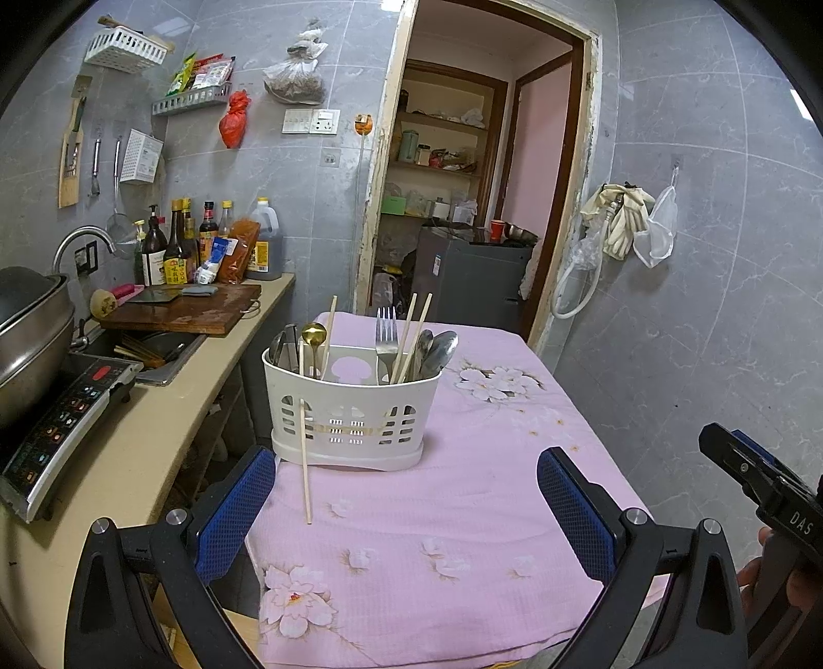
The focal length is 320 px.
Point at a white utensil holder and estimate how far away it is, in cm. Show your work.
Pixel: (370, 426)
Edges: (269, 400), (428, 413)
Size in pixels = √((428 − 269)² + (413 − 400)²) = 160 px
Physical size ≈ 17.3 cm
Distance = focal length × physical size ÷ size in pixels = 320 × 17.3 ÷ 160 = 34.6 cm
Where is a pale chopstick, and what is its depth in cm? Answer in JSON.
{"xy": [398, 361], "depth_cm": 35.7}
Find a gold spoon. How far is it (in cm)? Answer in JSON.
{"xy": [312, 333], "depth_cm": 34.8}
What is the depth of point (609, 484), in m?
0.367
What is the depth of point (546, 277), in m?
1.141
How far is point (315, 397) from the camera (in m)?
0.300
